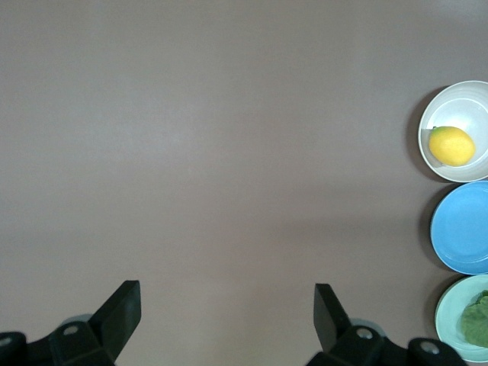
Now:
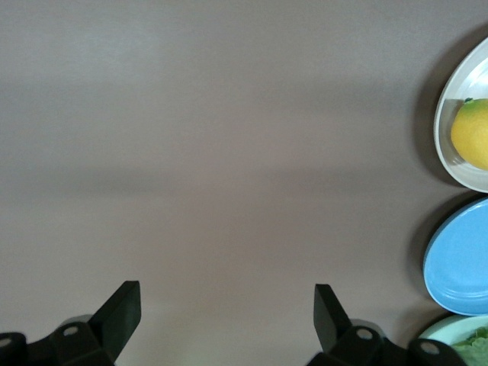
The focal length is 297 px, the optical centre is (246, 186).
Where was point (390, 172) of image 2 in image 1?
[397, 175]
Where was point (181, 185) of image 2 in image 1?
[269, 189]
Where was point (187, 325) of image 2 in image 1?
[268, 299]
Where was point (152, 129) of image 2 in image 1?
[252, 154]
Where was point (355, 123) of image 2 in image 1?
[372, 145]
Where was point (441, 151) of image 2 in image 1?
[427, 159]
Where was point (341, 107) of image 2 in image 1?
[363, 136]
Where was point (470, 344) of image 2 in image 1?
[479, 302]
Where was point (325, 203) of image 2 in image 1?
[359, 198]
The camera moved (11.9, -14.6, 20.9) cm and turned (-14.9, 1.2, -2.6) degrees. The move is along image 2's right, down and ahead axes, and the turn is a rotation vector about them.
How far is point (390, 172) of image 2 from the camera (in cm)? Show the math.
Same point in image 1: (397, 175)
Lens distortion: small
With the camera's turn undone = (397, 175) rotated by (14.9, -1.2, 2.6) degrees = (397, 103)
Parallax in y = 103 − 172 = -69 px
Pixels from centre = 103 − 186 = -83 px
Depth = (focal length × move down − pixels from centre × move ahead) ÷ parallax = (297 × (-14.6) − (-83) × 20.9) ÷ (-69) = (-4336.2 − (-1734.7)) ÷ (-69) = -2601.5 ÷ (-69) = 37.7 cm
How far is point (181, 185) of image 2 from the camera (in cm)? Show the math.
Same point in image 1: (269, 189)
Lens distortion: small
With the camera's turn undone = (269, 189) rotated by (14.9, -1.2, 2.6) degrees = (265, 111)
Parallax in x = 265 − 181 = 84 px
Pixels from centre = 265 − 246 = 19 px
Depth = (focal length × move right − pixels from centre × move ahead) ÷ parallax = (297 × 11.9 − 19 × 20.9) ÷ 84 = (3534.3 − 397.1) ÷ 84 = 3137.2 ÷ 84 = 37.3 cm
